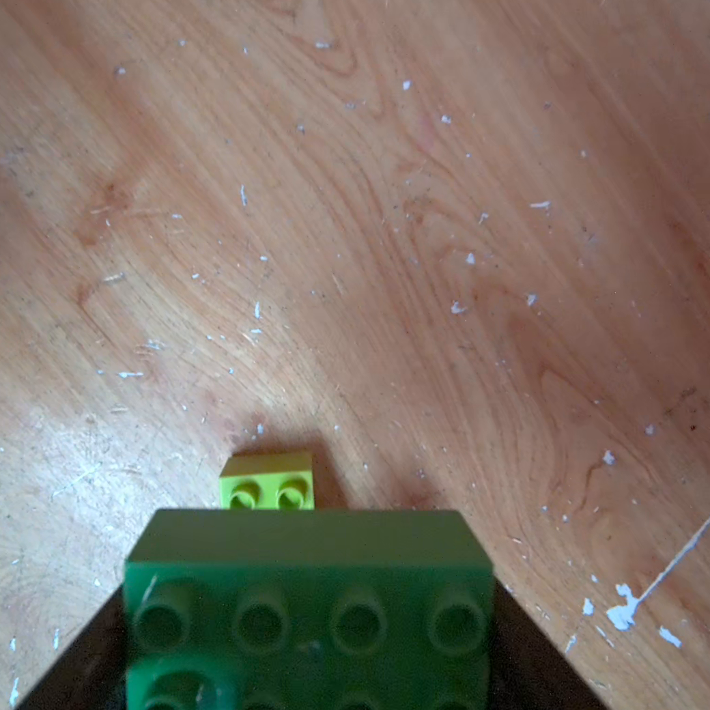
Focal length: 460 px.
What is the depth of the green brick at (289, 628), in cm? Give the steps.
Physical span ≈ 5.3 cm
Edge pixels: (130, 628), (488, 628)
Span in the image = 488 − 130 = 358 px
Distance = focal length × physical span / span in the image = 460 × 5.3 / 358 = 6.8 cm
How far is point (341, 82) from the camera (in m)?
0.171
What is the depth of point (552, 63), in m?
0.171
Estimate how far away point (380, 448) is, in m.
0.177
